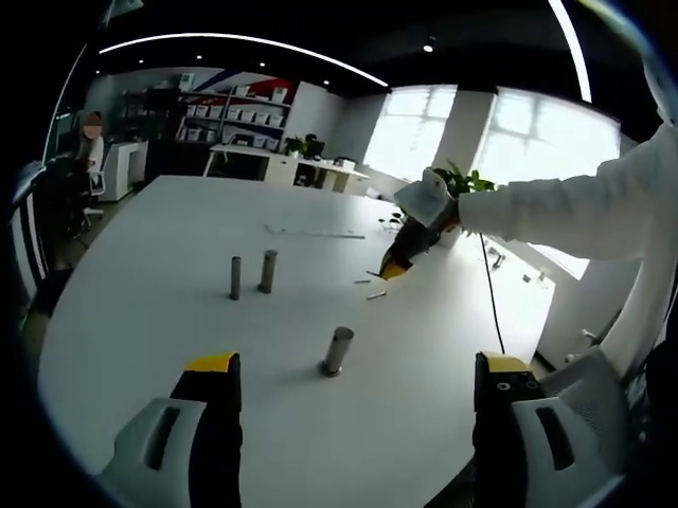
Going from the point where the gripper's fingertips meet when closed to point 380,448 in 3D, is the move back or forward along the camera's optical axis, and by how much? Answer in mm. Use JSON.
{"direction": "forward", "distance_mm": 46}

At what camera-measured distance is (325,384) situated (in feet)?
0.720

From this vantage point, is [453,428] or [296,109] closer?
[453,428]

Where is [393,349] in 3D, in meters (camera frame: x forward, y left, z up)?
(0.300, -0.058, -0.131)

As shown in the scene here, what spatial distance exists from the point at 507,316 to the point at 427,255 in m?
0.340

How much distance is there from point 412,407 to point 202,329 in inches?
10.55

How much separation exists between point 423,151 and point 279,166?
7.093 ft

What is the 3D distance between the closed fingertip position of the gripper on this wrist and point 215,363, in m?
0.076

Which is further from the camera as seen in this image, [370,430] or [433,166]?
[433,166]

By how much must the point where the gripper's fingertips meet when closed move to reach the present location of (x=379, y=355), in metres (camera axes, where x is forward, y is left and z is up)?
(0.169, -0.032, -0.073)

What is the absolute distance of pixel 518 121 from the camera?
178.0 centimetres

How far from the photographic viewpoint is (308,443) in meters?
0.150

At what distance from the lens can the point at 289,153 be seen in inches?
122.66

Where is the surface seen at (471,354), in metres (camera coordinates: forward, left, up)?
(0.332, -0.210, -0.169)

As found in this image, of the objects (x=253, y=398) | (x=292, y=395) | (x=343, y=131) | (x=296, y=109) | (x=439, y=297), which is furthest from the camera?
(x=343, y=131)

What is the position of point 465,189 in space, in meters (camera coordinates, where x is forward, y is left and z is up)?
(0.819, -0.464, 0.283)

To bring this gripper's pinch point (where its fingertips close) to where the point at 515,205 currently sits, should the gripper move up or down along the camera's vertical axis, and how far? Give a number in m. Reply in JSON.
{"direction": "up", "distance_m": 0.130}

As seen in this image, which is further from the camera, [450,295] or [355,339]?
[450,295]

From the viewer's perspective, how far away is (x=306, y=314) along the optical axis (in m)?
0.312

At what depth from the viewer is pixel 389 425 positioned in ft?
0.618

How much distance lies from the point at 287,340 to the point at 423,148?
11.785ft

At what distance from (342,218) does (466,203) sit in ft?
1.786

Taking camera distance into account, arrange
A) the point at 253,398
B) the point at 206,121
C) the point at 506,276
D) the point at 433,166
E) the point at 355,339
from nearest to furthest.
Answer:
the point at 253,398
the point at 355,339
the point at 506,276
the point at 433,166
the point at 206,121

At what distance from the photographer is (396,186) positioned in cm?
353.1

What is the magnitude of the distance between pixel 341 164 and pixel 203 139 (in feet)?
10.679

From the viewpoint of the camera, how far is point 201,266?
0.318 meters

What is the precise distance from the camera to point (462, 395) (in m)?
0.244
